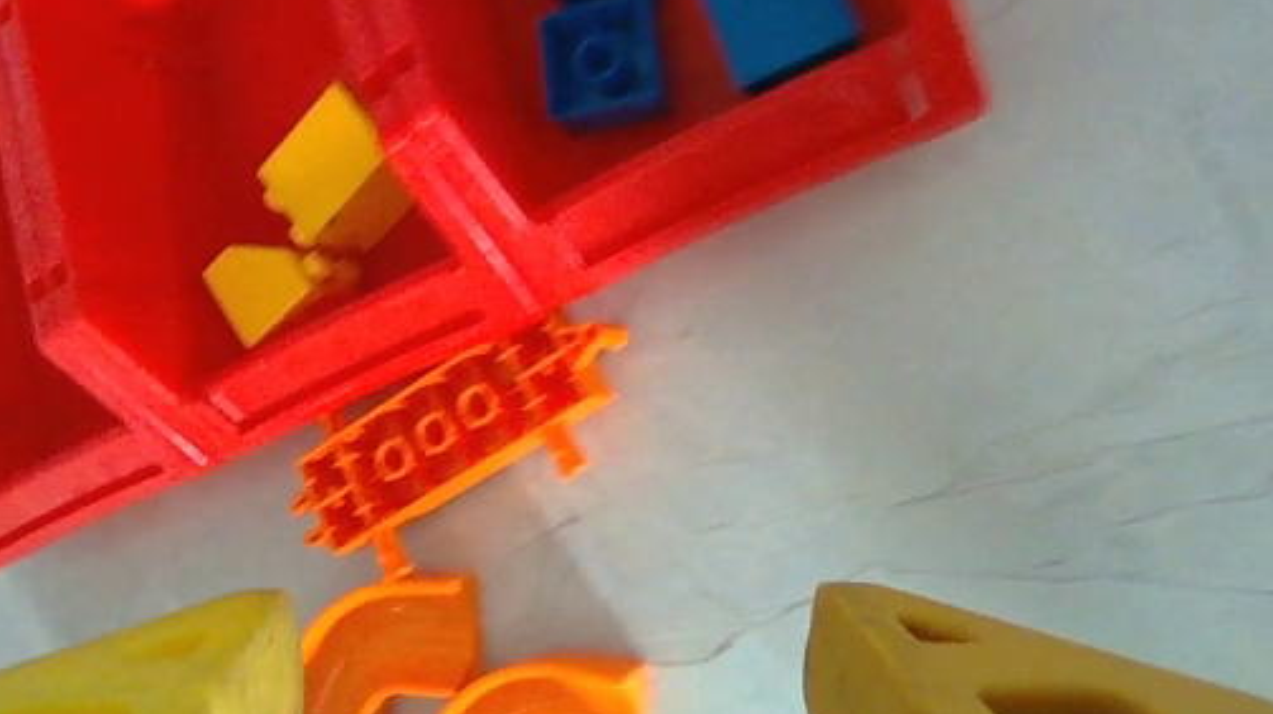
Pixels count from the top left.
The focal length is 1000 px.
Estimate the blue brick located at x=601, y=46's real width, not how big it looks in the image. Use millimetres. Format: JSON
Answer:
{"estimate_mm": 33}
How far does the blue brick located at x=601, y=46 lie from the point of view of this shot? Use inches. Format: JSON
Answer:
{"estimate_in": 10.9}
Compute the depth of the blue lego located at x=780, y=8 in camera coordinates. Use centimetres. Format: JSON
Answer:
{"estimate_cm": 24.8}
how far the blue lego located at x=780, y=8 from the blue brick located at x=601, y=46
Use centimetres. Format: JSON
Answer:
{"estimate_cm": 5.2}
